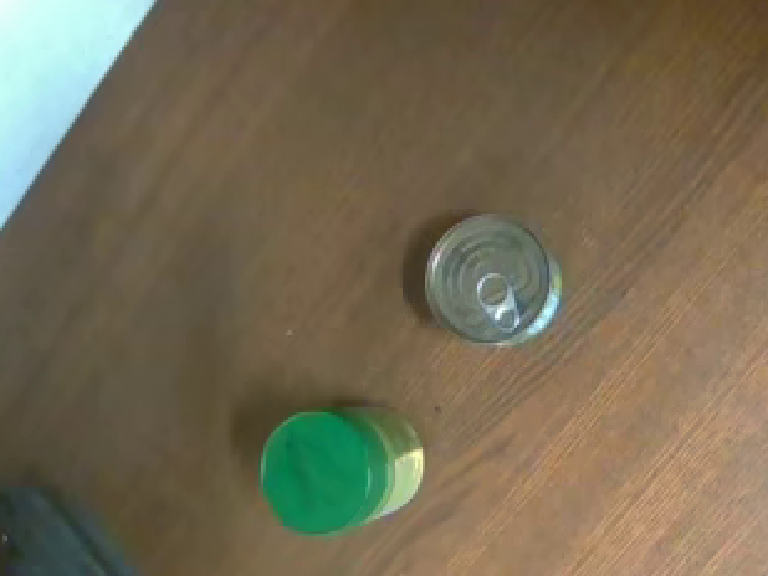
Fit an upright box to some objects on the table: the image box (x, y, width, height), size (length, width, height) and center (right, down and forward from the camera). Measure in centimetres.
green-lidded jar: [261, 407, 162, 129]; [6.9, 6.2, 8.5]; [-1.6, 10.2, 47.1] cm

